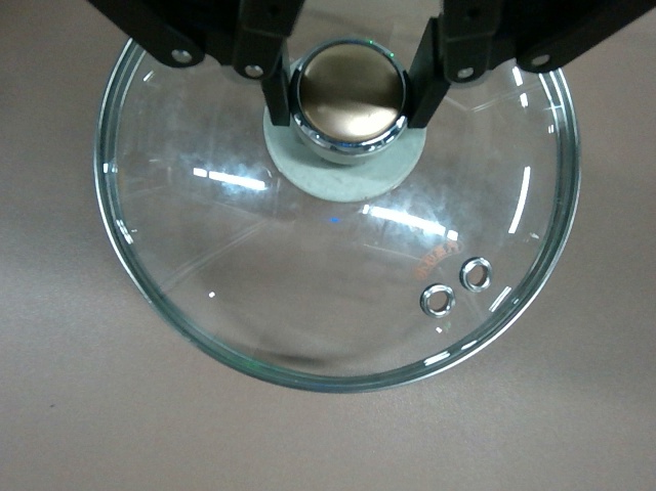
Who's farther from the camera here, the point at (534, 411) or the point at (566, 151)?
The point at (534, 411) is further.
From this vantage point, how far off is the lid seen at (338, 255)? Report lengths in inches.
9.1 inches.
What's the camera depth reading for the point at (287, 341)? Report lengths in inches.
About 8.8 inches.
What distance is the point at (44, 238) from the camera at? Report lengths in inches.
The camera is 9.4 inches from the point at (44, 238).
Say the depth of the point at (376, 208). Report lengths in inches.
Estimated at 9.1 inches.
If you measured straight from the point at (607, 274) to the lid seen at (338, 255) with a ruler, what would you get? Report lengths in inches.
It comes to 7.1 inches.
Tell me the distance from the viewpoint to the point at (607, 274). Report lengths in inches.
The depth is 10.2 inches.
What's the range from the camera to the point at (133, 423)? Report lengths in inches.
About 8.7 inches from the camera.
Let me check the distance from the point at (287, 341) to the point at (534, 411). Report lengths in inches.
Straight line: 6.1 inches.
